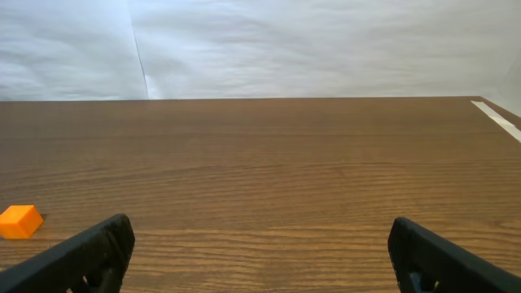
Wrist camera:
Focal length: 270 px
Would the orange cube @ column 20, row 218 remain out ahead of the end effector after it moves 30 centimeters forward?
a. Yes
b. No
b
Which way should the end effector shift to line up with the orange cube @ column 20, row 218, left or right?
a. left
b. right
a
